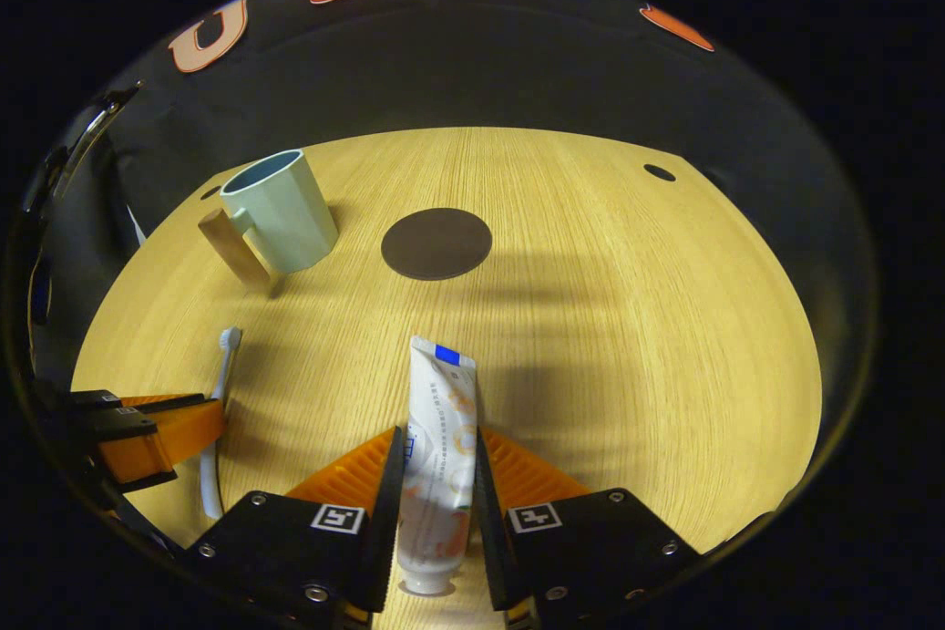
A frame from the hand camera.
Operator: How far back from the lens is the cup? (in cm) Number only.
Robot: 17.9
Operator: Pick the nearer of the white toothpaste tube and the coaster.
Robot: white toothpaste tube
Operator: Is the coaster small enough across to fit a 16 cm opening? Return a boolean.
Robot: True
